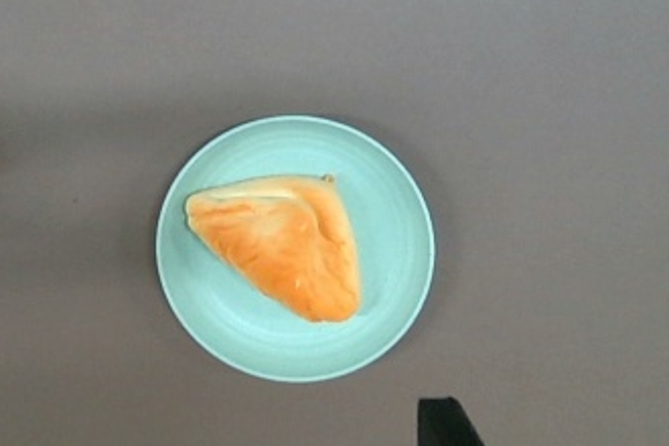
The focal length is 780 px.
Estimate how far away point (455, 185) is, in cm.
56.6
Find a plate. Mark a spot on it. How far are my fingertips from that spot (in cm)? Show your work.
Where the fingertips would meet: at (195, 393), depth ≈ 15.5 cm
Plate: at (238, 325), depth ≈ 58.6 cm
Forward = object depth − fingertip depth = 58.6 − 15.5 = 43.1 cm
Right of the fingertips ≈ 0.5 cm
Down from the fingertips ≈ 9.7 cm
Distance = √(forward² + right² + down²) = √(43.1² + 0.5² + 9.7²) = 44.2 cm
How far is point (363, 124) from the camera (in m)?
0.56
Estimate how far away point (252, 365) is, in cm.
58.3
